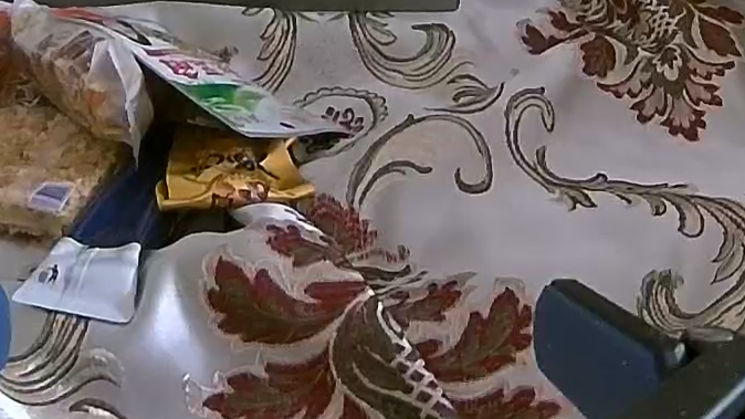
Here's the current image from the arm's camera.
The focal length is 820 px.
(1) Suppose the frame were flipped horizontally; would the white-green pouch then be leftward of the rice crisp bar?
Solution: yes
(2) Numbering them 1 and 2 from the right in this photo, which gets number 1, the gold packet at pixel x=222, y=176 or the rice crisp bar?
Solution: the gold packet
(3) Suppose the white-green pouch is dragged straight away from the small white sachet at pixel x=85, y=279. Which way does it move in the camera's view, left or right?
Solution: right
